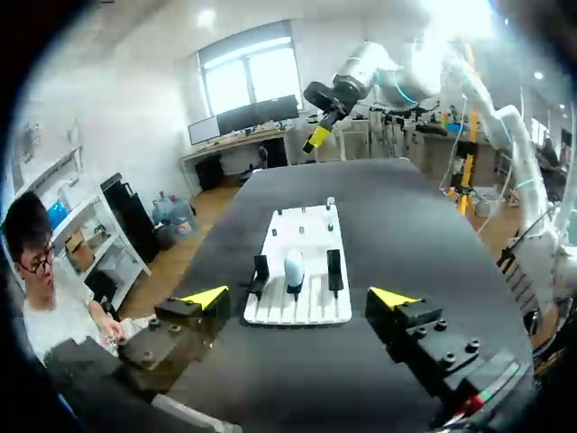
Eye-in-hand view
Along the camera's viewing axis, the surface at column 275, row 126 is 226.8 cm out.
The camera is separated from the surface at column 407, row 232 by 34.6 cm.
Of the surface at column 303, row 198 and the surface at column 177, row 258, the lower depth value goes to the surface at column 303, row 198.
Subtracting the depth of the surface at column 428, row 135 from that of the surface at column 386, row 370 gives -98.8 cm.
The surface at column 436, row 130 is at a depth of 116.9 cm.
